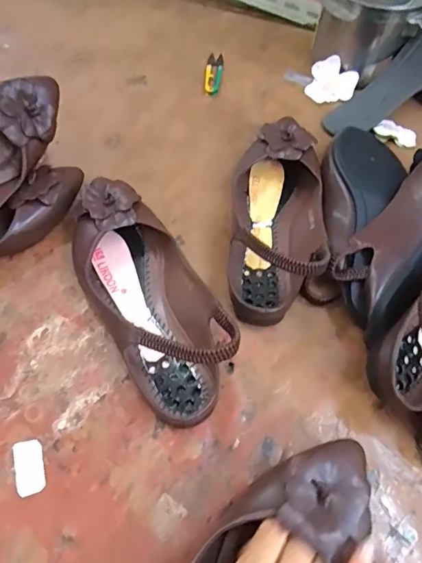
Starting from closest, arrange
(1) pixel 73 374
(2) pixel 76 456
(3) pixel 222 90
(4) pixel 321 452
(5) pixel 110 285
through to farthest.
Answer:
(4) pixel 321 452 < (2) pixel 76 456 < (1) pixel 73 374 < (5) pixel 110 285 < (3) pixel 222 90

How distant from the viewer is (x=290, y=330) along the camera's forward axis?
416mm

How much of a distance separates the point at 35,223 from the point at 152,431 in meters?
0.240

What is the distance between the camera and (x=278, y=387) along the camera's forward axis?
1.260 feet

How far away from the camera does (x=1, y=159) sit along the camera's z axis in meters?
0.452

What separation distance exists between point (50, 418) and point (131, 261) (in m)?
0.165

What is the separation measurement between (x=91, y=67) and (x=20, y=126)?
0.259m

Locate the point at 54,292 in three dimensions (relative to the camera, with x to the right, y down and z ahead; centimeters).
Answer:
(-15.4, 1.0, 43.3)

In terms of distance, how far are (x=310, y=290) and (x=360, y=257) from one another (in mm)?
55

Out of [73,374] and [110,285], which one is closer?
[73,374]

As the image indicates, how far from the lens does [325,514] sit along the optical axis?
0.933 feet

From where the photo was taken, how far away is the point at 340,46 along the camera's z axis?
1.919 feet

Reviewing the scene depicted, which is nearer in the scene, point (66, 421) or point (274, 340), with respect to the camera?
point (66, 421)

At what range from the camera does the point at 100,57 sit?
65.3cm

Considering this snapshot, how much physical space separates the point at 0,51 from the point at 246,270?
0.502m

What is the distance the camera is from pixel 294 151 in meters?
0.487

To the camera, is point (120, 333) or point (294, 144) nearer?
point (120, 333)

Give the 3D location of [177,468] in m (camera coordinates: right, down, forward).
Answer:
(-0.027, 0.147, 0.346)

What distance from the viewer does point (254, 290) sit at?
429mm

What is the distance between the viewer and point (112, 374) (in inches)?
15.23

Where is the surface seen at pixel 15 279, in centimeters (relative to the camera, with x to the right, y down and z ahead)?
(-19.5, -0.2, 44.1)

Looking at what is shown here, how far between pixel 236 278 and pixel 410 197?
191 millimetres

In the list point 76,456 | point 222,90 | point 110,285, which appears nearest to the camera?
point 76,456
